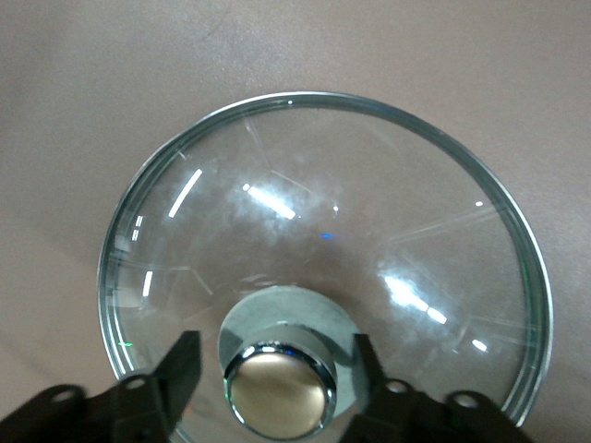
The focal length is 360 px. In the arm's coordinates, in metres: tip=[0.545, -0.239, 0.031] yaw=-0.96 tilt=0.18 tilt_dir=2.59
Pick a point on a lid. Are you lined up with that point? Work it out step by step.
Lid: pixel (323, 212)
Going straight down, the gripper lands at: (275, 360)
Gap right in the picture: about 0.019 m
Gap up in the picture: about 0.064 m
Picture right, in the arm's axes = (cos(yaw), sin(yaw)) = (cos(-0.96), sin(-0.96)) = (0.574, -0.819)
Picture up, in the arm's axes = (-sin(yaw), cos(yaw)) = (0.819, 0.574)
Move = gap right * picture right + gap up * picture up = 0.019 * (0.574, -0.819) + 0.064 * (0.819, 0.574) = (0.063, 0.021) m
New position = tip + move = (0.545, -0.239) + (0.063, 0.021) = (0.608, -0.218) m
Length of the move = sqrt(0.063^2 + 0.021^2) = 0.066 m
Lined up (within 0.02 m)? 0.066 >= 0.02, so no
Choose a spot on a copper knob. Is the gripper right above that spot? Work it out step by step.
Copper knob: pixel (281, 388)
Going straight down, the gripper lands at: (275, 360)
Gap right in the picture: about 0.008 m
Gap up in the picture: about 0.004 m
Picture right, in the arm's axes = (cos(yaw), sin(yaw)) = (cos(-0.96), sin(-0.96)) = (0.574, -0.819)
Picture up, in the arm's axes = (-sin(yaw), cos(yaw)) = (0.819, 0.574)
Move = gap right * picture right + gap up * picture up = 0.008 * (0.574, -0.819) + 0.004 * (0.819, 0.574) = (0.008, -0.004) m
New position = tip + move = (0.545, -0.239) + (0.008, -0.004) = (0.553, -0.243) m
Length of the move = sqrt(0.008^2 + (-0.004)^2) = 0.009 m
Lined up (within 0.02 m)? 0.009 < 0.02, so yes
